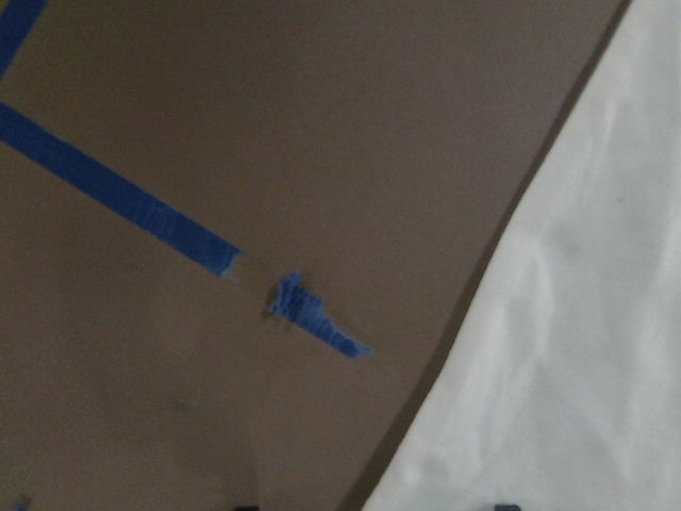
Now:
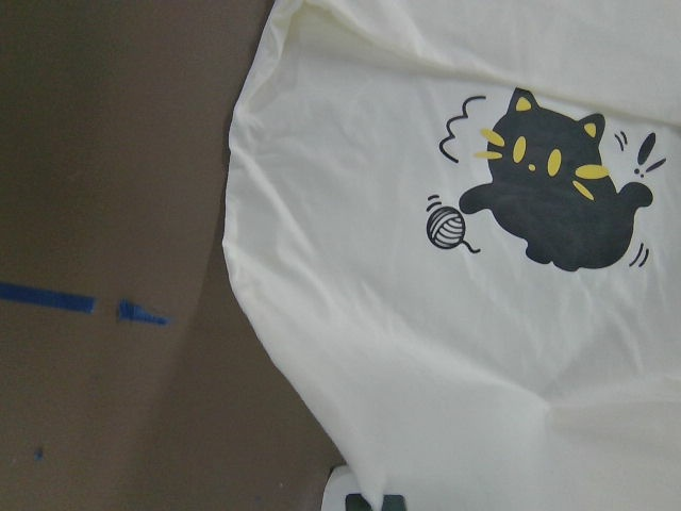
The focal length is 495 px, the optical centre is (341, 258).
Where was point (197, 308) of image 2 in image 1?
[430, 348]
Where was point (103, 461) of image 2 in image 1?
out of view
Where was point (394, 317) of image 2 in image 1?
out of view
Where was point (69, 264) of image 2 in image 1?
[220, 164]
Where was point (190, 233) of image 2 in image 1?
[477, 187]
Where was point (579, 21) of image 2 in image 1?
out of view
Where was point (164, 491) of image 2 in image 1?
out of view
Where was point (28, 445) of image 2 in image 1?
[8, 489]
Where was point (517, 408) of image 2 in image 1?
out of view
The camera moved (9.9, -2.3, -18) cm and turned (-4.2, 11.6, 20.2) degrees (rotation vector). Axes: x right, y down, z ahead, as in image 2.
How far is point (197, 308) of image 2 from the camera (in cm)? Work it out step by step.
Same point in image 1: (430, 348)
Lens distortion: small
Without the rotation = (430, 348) rotated by (4.2, -11.6, -20.2) degrees = (349, 292)
Parallax in x = 349 - 197 = 152 px
Pixels from centre = 349 - 341 = 8 px
Depth = (focal length * move right - pixels from centre * move ahead) / parallax = (495 * 9.9 - 8 * (-18)) / 152 = (4900.5 - (-144)) / 152 = 5044.5 / 152 = 33.2 cm
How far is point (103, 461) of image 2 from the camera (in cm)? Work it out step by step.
Same point in image 1: out of view, so can't triangulate
Estimated depth ~ 32.6 cm
